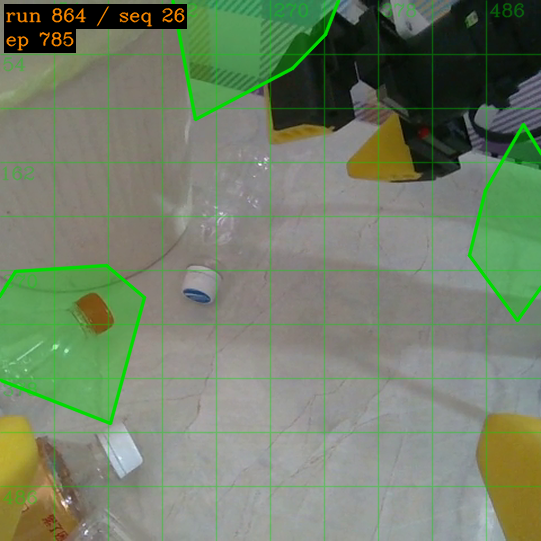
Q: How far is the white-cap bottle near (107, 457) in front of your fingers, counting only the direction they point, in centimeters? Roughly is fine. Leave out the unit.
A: 12
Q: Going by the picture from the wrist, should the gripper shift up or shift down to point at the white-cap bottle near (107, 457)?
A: down
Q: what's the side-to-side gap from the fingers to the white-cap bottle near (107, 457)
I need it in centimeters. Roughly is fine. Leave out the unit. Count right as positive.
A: -9
